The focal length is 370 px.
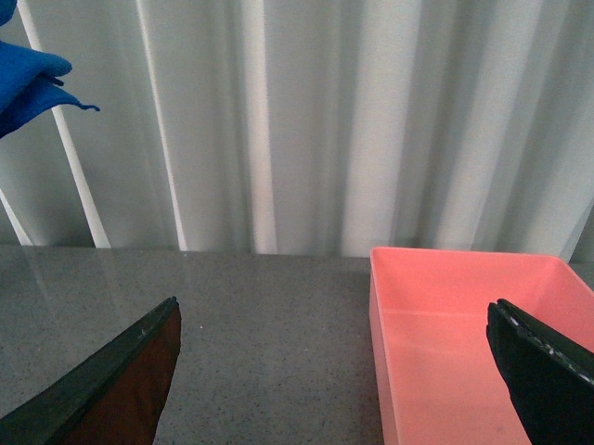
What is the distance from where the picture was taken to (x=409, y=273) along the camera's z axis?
52.0 cm

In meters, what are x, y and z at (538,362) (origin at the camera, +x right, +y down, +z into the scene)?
(0.053, 0.030, 0.080)

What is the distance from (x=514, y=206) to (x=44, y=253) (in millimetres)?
859

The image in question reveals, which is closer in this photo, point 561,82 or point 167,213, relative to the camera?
point 561,82

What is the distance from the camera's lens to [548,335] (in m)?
0.08

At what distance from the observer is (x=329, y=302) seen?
560 millimetres

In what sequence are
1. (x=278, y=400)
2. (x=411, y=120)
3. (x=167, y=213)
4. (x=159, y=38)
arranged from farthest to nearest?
(x=167, y=213) → (x=411, y=120) → (x=159, y=38) → (x=278, y=400)

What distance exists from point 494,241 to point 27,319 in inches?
30.77

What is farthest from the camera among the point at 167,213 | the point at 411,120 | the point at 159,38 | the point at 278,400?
the point at 167,213

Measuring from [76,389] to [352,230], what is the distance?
0.60 metres

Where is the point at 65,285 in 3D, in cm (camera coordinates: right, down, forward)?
(-37.8, 9.5, 59.7)

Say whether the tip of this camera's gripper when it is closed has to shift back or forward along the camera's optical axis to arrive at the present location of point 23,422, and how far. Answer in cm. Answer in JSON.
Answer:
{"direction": "back", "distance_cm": 4.0}

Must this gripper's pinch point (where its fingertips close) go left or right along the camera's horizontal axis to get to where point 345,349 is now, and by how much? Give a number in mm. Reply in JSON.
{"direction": "right", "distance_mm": 55}

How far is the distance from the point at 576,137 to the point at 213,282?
0.60 m

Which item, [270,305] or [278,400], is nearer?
[278,400]

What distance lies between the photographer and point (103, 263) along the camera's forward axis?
64.9 centimetres

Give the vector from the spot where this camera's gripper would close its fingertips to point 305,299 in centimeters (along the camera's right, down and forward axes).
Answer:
(0.5, 8.9, 46.4)

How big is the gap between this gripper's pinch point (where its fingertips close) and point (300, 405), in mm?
354

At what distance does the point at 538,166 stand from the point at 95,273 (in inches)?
29.94

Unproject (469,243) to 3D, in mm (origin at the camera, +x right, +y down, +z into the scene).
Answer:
(296, 28, 634)

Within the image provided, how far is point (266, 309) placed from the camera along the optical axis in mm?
547

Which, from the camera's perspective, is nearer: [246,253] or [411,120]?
[411,120]

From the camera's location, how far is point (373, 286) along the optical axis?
0.44 metres

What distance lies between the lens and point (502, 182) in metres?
0.61

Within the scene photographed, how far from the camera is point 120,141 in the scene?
0.61 metres

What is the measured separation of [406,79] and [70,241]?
0.68 m

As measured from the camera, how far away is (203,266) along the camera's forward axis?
2.115 ft
